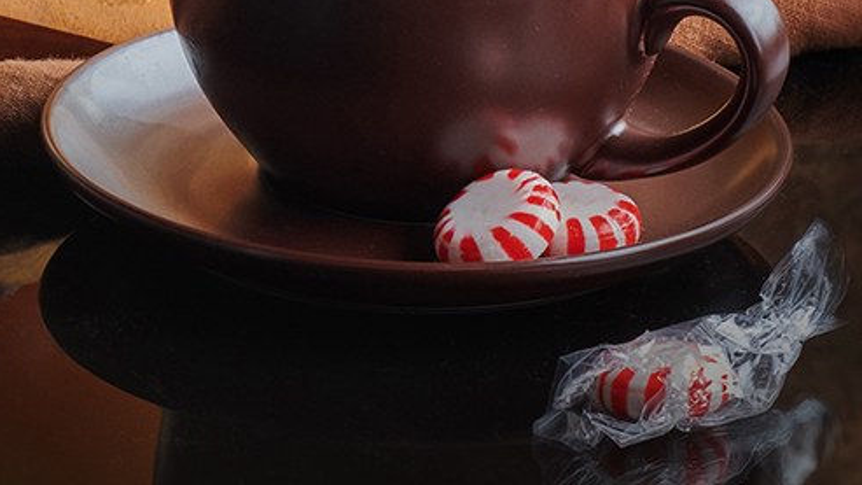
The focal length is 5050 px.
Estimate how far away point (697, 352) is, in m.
0.862
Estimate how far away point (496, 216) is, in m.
0.866
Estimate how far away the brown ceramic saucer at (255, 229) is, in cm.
89.0
